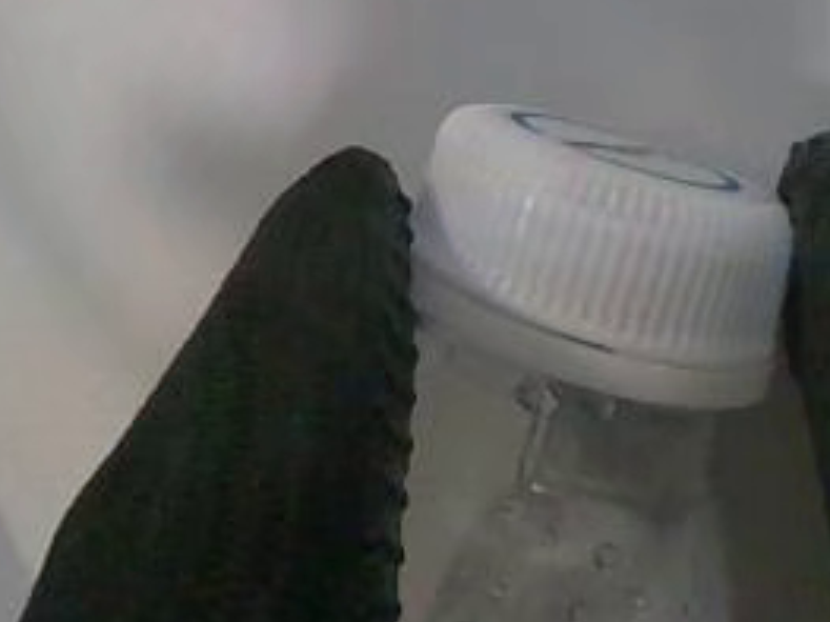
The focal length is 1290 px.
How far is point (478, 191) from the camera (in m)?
0.093
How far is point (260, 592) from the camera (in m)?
0.063
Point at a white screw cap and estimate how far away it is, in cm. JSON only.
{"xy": [645, 257], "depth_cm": 8.9}
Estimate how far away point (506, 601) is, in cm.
10.4
